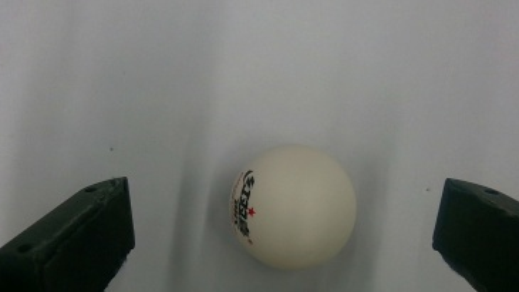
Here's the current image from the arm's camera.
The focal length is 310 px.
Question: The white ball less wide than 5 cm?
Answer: yes

